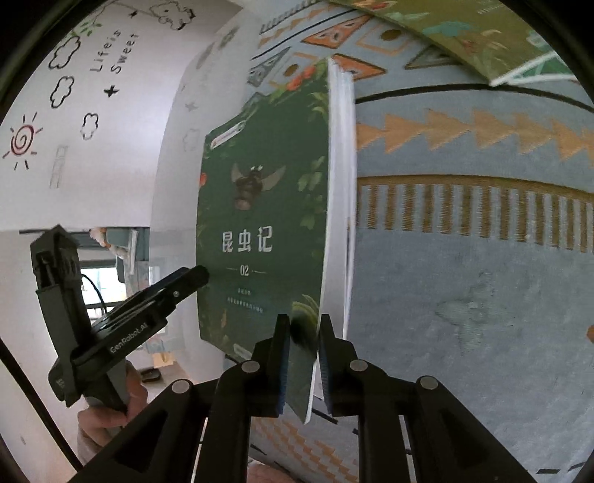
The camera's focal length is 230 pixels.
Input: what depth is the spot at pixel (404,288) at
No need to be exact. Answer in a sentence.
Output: The distance between the lens and the spot at pixel (404,288) is 0.10 metres.
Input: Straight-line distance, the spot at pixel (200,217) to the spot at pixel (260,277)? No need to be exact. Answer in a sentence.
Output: The estimated distance from the spot at pixel (260,277) to the spot at pixel (200,217) is 0.11 metres.
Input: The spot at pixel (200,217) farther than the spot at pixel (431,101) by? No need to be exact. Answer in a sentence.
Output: The spot at pixel (200,217) is more remote from the camera than the spot at pixel (431,101) by 0.12 metres.
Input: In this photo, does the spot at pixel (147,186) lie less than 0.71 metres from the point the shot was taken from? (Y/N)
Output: N
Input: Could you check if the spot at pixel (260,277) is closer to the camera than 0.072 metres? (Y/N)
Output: N
